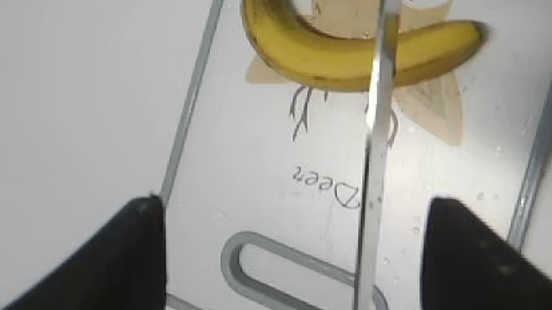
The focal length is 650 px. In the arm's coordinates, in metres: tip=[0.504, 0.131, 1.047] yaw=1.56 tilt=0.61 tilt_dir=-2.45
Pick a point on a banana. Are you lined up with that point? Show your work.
Banana: at (312, 59)
Spot straight below the gripper: (486, 174)
Gap right in the image ≈ -0.091 m
Gap up in the image ≈ 0.065 m
Image right, in the arm's axes = (cos(yaw), sin(yaw)) = (cos(1.56), sin(1.56)) = (0.011, 1.000)
Image up, in the arm's axes = (-sin(yaw), cos(yaw)) = (-1.000, 0.011)
Move = gap right × image right + gap up × image up = -0.091 × (0.011, 1.000) + 0.065 × (-1.000, 0.011) = (-0.066, -0.090) m
New position = tip + move = (0.504, 0.131) + (-0.066, -0.090) = (0.438, 0.041) m
Length of the move = √((-0.066)² + (-0.090)²) = 0.112 m
Lined up (within 0.02 m)? 0.112 ≥ 0.02, so no
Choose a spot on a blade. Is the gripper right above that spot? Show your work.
Blade: at (377, 134)
Spot straight below the gripper: (486, 174)
Gap right in the image ≈ -0.061 m
Gap up in the image ≈ 0.021 m
Image right, in the arm's axes = (cos(yaw), sin(yaw)) = (cos(1.56), sin(1.56)) = (0.011, 1.000)
Image up, in the arm's axes = (-sin(yaw), cos(yaw)) = (-1.000, 0.011)
Move = gap right × image right + gap up × image up = -0.061 × (0.011, 1.000) + 0.021 × (-1.000, 0.011) = (-0.022, -0.061) m
New position = tip + move = (0.504, 0.131) + (-0.022, -0.061) = (0.482, 0.070) m
Length of the move = √((-0.022)² + (-0.061)²) = 0.065 m
Lined up (within 0.02 m)? 0.065 ≥ 0.02, so no
